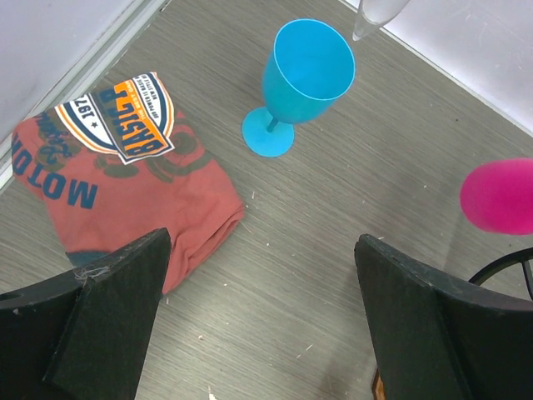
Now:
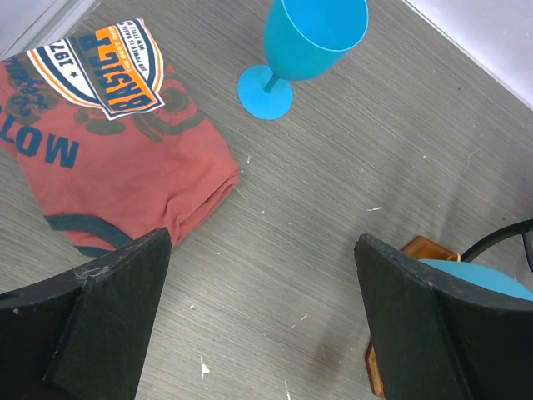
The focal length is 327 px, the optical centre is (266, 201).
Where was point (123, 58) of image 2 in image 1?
[138, 108]
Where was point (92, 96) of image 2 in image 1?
[110, 143]
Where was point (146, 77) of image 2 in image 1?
[158, 124]
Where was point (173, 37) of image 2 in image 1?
[183, 85]
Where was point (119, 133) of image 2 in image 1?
[133, 176]
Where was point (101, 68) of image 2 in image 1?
[118, 118]
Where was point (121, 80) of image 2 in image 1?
[135, 127]
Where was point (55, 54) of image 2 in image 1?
[79, 108]
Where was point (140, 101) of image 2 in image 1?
[152, 145]
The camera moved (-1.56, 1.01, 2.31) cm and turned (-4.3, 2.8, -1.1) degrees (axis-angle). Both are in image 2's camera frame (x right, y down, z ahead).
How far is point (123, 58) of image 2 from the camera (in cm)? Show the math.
Match in image 1: (138, 108)
Lens distortion: small
With the camera's turn undone = (138, 108) rotated by (4.3, -2.8, 1.1) degrees = (118, 76)
Shift in y = 76 − 58 = 18 px
Pixels from centre = 76 − 201 = -125 px
Depth = (focal length × move down − pixels from centre × move ahead) / shift = (327 × 1.01 − (-125) × 2.31) / 18 = (330.27 − (-288.75)) / 18 = 619.02 / 18 = 34.4 cm
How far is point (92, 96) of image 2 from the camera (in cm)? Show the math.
Match in image 1: (110, 143)
Lens distortion: small
With the camera's turn undone = (110, 143) rotated by (4.3, -2.8, 1.1) degrees = (88, 112)
Shift in y = 112 − 96 = 16 px
Pixels from centre = 112 − 201 = -89 px
Depth = (focal length × move down − pixels from centre × move ahead) / shift = (327 × 1.01 − (-89) × 2.31) / 16 = (330.27 − (-205.59)) / 16 = 535.86 / 16 = 33.5 cm
